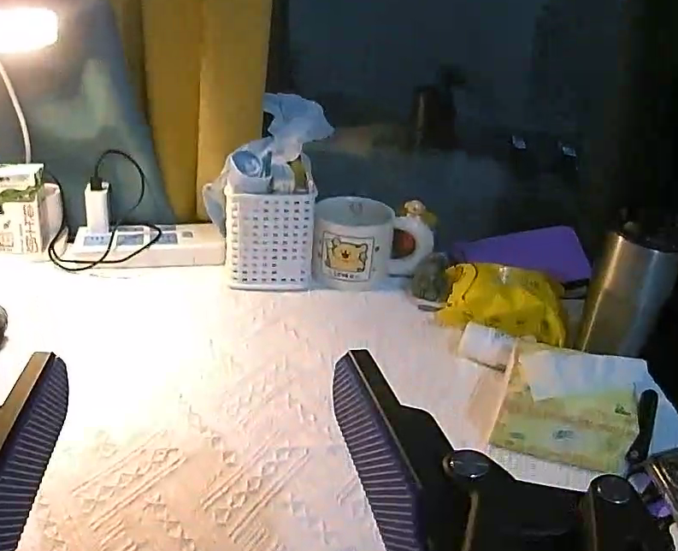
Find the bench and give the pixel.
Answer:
(208, 517)

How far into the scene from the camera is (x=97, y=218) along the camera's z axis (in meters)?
0.602

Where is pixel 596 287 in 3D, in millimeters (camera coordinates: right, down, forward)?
(247, 17, 459)

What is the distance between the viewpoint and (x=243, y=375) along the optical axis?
0.461 m

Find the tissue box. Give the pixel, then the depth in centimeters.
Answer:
(571, 418), 36.8 centimeters

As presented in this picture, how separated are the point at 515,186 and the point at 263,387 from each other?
71.6cm

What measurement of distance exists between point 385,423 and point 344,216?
51.4 centimetres

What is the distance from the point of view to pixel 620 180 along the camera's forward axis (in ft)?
3.224

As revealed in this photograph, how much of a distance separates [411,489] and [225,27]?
20.83 inches

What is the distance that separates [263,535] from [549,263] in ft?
1.607

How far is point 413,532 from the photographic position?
76mm

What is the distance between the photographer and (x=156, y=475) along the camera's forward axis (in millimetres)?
345

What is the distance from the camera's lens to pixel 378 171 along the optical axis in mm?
865

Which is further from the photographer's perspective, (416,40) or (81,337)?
(416,40)

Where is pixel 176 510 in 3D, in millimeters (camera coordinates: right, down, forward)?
(-100, 162, 321)

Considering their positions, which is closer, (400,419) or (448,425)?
(400,419)

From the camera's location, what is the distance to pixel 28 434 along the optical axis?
8.2 centimetres

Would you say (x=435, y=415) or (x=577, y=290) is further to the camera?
(x=577, y=290)

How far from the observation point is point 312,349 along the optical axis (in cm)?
50.4
